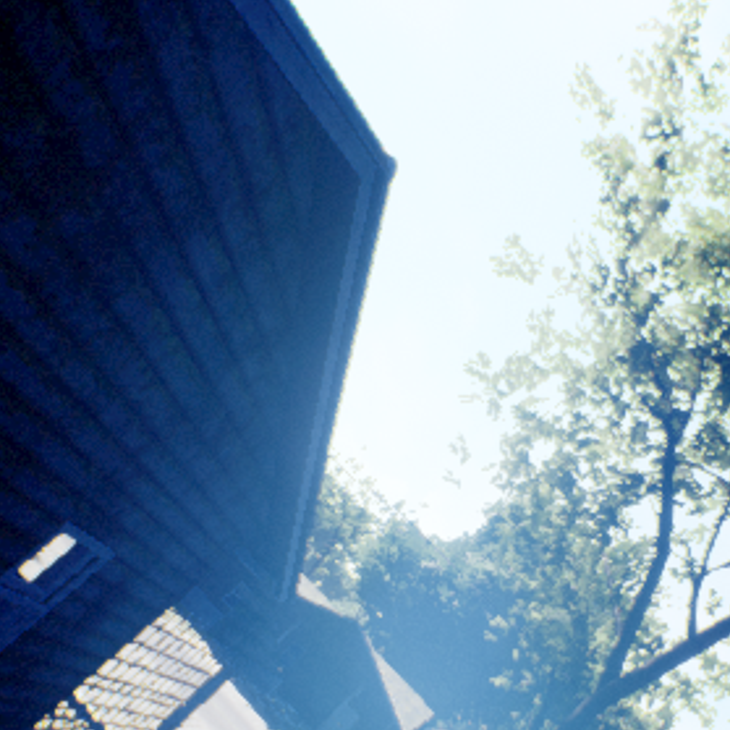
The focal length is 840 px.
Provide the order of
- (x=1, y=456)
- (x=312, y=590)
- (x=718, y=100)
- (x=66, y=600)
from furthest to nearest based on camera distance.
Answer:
(x=312, y=590) → (x=718, y=100) → (x=66, y=600) → (x=1, y=456)

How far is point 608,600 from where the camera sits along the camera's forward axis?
2039 centimetres

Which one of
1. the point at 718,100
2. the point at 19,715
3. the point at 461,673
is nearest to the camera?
the point at 19,715

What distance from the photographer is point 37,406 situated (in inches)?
229

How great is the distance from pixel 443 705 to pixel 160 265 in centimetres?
6926

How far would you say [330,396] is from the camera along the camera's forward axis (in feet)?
24.7

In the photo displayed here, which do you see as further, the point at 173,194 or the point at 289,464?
the point at 289,464

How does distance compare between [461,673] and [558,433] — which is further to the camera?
[461,673]

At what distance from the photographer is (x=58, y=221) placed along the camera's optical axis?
4.98 m

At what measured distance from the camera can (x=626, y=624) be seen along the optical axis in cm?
1890

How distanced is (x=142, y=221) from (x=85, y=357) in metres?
1.03

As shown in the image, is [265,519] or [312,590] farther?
[312,590]

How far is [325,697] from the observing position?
4705 cm

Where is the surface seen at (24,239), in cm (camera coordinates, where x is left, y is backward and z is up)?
(178, -489, 60)

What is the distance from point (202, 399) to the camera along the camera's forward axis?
718cm

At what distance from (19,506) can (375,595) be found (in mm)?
69089

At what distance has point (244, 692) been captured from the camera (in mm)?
41245

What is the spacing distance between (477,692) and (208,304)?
2556 inches

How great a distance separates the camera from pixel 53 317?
5402 mm

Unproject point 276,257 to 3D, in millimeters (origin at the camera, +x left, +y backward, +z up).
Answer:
(629, -6624, 725)

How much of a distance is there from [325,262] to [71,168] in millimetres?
2235

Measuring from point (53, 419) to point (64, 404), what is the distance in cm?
14

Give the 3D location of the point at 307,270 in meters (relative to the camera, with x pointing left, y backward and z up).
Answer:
(0.42, -6.92, 0.66)
